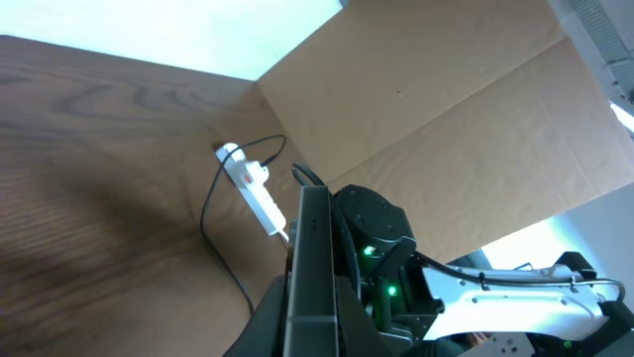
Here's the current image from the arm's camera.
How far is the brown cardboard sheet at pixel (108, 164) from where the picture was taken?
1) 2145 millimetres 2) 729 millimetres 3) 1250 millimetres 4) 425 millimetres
4)
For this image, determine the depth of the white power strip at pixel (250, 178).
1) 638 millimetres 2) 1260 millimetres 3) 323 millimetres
1)
